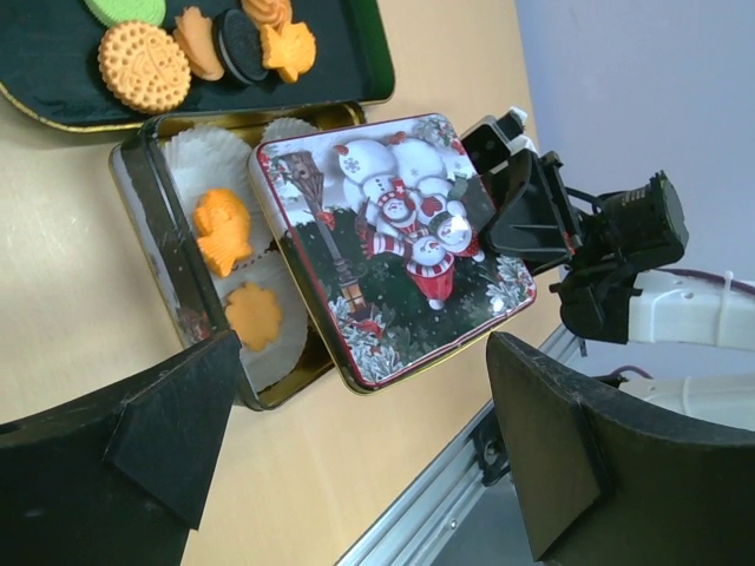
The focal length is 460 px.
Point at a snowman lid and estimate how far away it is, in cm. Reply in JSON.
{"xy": [399, 291], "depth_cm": 29.1}
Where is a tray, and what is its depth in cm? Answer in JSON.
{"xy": [51, 79], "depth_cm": 23.4}
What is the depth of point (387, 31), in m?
0.458
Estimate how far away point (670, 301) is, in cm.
41.4
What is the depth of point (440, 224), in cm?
31.9
